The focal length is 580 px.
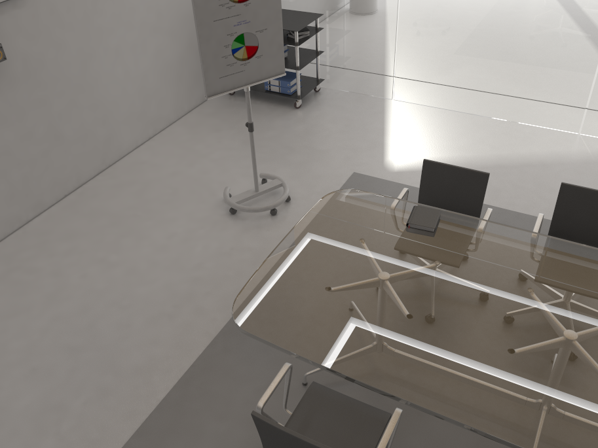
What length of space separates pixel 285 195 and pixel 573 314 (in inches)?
98.5

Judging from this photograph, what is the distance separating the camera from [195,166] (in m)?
5.33

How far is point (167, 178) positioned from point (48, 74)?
1.28 meters

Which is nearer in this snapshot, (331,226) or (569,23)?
(331,226)

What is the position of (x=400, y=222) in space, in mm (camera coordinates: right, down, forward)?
(585, -8, 3353)

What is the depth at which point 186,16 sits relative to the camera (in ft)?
19.0

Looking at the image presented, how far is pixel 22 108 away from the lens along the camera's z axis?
4.41 metres

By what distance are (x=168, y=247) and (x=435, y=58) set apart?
10.8ft

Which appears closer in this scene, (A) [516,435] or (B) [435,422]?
(A) [516,435]

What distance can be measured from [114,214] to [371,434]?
302cm

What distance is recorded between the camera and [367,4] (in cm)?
581

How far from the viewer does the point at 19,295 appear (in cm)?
405

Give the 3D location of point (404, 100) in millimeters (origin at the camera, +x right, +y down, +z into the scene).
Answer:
(1129, -1326, 6210)

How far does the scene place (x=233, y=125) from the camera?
5.95 meters

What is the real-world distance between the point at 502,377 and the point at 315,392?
863mm

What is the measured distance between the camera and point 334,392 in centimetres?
281

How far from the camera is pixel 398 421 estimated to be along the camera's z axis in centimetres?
249

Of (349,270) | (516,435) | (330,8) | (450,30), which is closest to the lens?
(516,435)

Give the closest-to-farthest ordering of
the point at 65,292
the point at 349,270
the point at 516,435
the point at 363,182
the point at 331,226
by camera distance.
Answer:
the point at 516,435 → the point at 349,270 → the point at 331,226 → the point at 65,292 → the point at 363,182

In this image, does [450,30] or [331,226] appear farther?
[450,30]

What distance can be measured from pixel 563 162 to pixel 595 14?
1.27 meters

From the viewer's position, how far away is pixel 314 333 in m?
2.71

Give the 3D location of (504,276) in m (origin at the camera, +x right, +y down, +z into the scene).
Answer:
(1.04, 0.27, 2.96)
